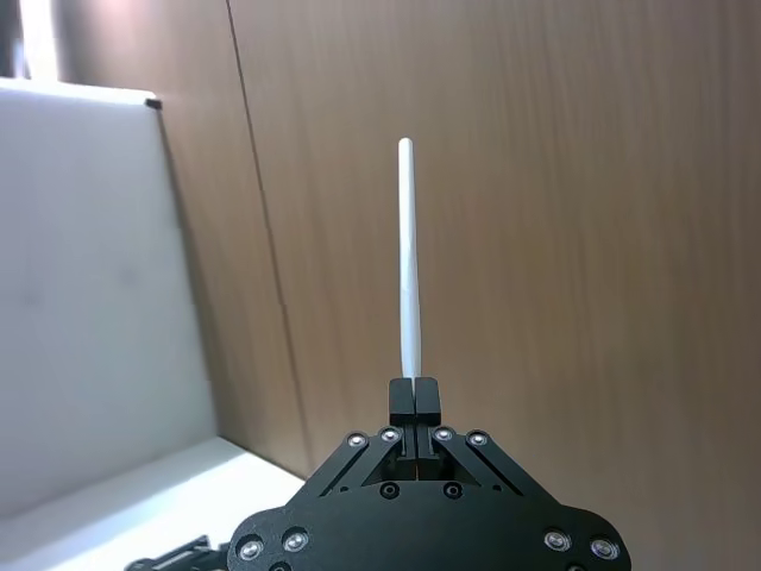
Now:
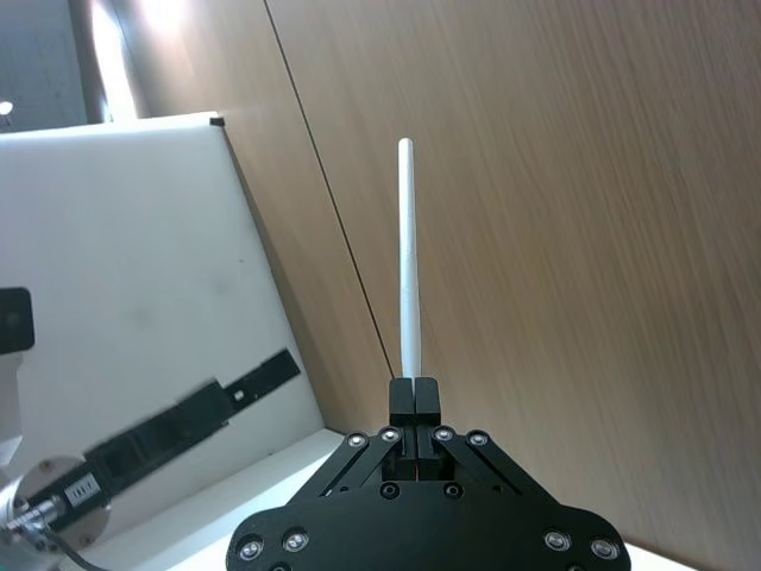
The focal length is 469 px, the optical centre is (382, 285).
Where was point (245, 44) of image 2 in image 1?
[197, 34]
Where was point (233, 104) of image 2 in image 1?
[175, 90]
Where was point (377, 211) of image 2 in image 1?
[308, 227]
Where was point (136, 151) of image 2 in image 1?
[55, 117]
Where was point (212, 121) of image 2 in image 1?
[147, 102]
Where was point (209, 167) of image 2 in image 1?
[137, 149]
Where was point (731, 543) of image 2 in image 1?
out of view
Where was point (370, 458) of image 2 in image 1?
on the gripper
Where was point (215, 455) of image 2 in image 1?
[95, 455]
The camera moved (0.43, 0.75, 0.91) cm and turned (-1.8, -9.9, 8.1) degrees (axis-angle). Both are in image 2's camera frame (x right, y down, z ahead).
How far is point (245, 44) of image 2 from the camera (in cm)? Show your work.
Same point in image 1: (197, 34)
Lens distortion: small
Without the rotation = (197, 34) rotated by (1.8, 9.9, -8.1) degrees = (251, 52)
Disparity in y = 52 - 44 = 8 px, too small to triangulate
Depth: about 72.5 cm
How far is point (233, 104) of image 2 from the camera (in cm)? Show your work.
Same point in image 1: (175, 90)
Lens distortion: small
Without the rotation = (175, 90) rotated by (1.8, 9.9, -8.1) degrees = (239, 110)
Disparity in x = 239 - 233 = 6 px, too small to triangulate
Depth: about 83.3 cm
